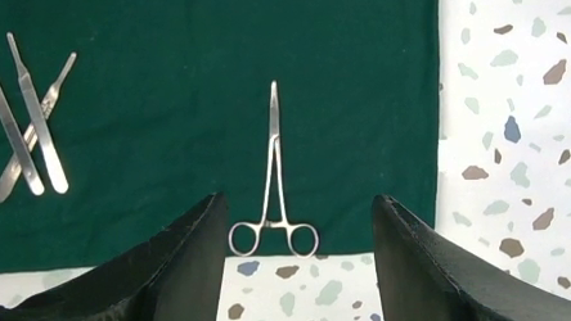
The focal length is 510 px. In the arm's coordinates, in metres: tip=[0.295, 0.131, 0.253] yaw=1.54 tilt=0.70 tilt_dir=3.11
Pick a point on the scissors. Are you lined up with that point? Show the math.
Scissors: at (274, 138)
Where the gripper would land if it went straight down: (301, 116)
Gap right in the picture ≈ -0.020 m
Gap up in the picture ≈ -0.017 m
Picture right, in the arm's axes = (cos(yaw), sin(yaw)) = (cos(1.54), sin(1.54)) = (0.031, 1.000)
Picture up, in the arm's axes = (-sin(yaw), cos(yaw)) = (-1.000, 0.031)
Move = gap right · picture right + gap up · picture up = -0.020 · (0.031, 1.000) + (-0.017) · (-1.000, 0.031) = (0.016, -0.021) m
Target = tip + move = (0.295, 0.131) + (0.016, -0.021) = (0.311, 0.110) m
Distance to move = √(0.016² + (-0.021)²) = 0.026 m
Lined up (within 0.02 m)? 0.026 ≥ 0.02, so no
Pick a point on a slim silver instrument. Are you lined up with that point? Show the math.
Slim silver instrument: at (8, 122)
Where the gripper would land if it went straight down: (301, 116)
Gap right in the picture ≈ -0.222 m
Gap up in the picture ≈ -0.004 m
Picture right, in the arm's axes = (cos(yaw), sin(yaw)) = (cos(1.54), sin(1.54)) = (0.031, 1.000)
Picture up, in the arm's axes = (-sin(yaw), cos(yaw)) = (-1.000, 0.031)
Move = gap right · picture right + gap up · picture up = -0.222 · (0.031, 1.000) + (-0.004) · (-1.000, 0.031) = (-0.003, -0.222) m
Target = tip + move = (0.295, 0.131) + (-0.003, -0.222) = (0.292, -0.091) m
Distance to move = √((-0.003)² + (-0.222)²) = 0.222 m
Lined up (within 0.02 m)? 0.222 ≥ 0.02, so no
